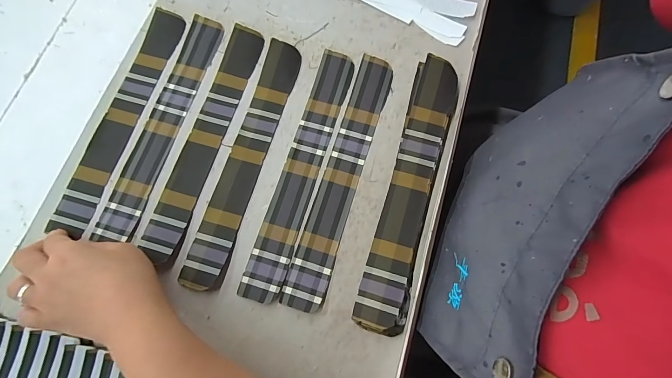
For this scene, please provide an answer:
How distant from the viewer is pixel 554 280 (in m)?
0.172

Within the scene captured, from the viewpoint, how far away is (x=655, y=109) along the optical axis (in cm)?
17.2

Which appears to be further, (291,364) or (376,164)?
(376,164)

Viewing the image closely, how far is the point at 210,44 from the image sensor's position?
0.366 m

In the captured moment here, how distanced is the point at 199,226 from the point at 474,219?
0.244 metres

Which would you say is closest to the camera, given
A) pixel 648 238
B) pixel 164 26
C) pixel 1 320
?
pixel 648 238

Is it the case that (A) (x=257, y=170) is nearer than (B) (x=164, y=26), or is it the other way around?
(A) (x=257, y=170)

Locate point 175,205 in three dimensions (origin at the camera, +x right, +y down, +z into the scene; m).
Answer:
(-0.155, 0.016, 0.319)

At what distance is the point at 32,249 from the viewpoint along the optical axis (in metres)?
0.267

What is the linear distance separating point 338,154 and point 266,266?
0.420ft

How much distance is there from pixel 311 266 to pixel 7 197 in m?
0.300

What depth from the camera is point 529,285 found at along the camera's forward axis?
18.8 cm

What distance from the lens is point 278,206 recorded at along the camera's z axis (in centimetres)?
31.9

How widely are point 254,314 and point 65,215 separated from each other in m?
0.206

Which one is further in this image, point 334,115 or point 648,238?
point 334,115

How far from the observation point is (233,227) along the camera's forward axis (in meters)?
0.313

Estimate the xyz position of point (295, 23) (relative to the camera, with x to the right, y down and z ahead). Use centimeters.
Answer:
(-4.5, -18.7, 37.3)

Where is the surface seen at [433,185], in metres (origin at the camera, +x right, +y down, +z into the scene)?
(0.092, -0.003, 0.311)

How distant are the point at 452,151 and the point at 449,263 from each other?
0.116m

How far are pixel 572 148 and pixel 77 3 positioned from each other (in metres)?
0.510

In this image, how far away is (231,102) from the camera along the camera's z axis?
1.143 feet

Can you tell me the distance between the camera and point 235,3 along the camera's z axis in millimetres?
381

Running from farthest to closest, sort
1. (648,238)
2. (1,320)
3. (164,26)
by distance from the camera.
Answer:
(164,26), (1,320), (648,238)
